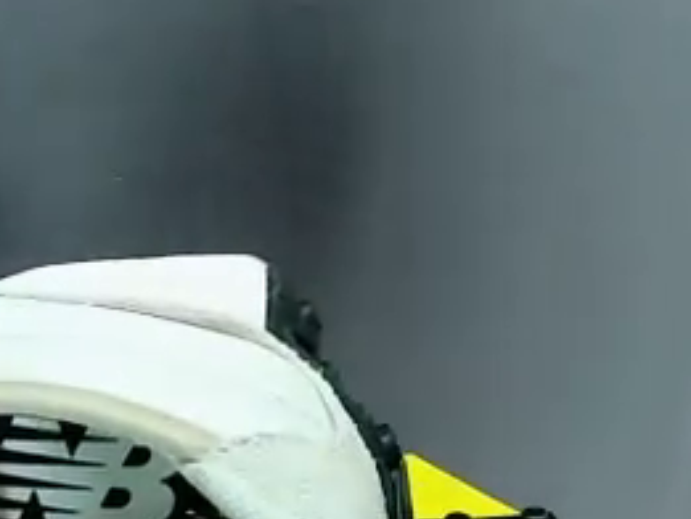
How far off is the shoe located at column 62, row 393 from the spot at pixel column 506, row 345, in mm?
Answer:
The Euclidean distance from the spot at pixel column 506, row 345 to the shoe located at column 62, row 393 measures 254 mm.
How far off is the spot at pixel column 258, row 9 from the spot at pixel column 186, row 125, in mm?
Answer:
The Euclidean distance from the spot at pixel column 186, row 125 to the spot at pixel column 258, row 9 measures 68 mm.
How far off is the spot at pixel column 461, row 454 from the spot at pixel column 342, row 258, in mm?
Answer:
The Euclidean distance from the spot at pixel column 342, row 258 to the spot at pixel column 461, row 454 measures 128 mm.
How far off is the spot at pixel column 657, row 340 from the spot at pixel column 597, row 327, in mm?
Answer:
The Euclidean distance from the spot at pixel column 597, row 327 to the spot at pixel column 657, row 340 measures 50 mm.
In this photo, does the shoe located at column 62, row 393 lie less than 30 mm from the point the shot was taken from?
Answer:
nope
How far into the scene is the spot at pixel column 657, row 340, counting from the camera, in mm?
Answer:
The distance from the camera to the spot at pixel column 657, row 340 is 306 mm.
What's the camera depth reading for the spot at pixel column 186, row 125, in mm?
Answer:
Looking through the camera, the spot at pixel column 186, row 125 is about 257 mm away.
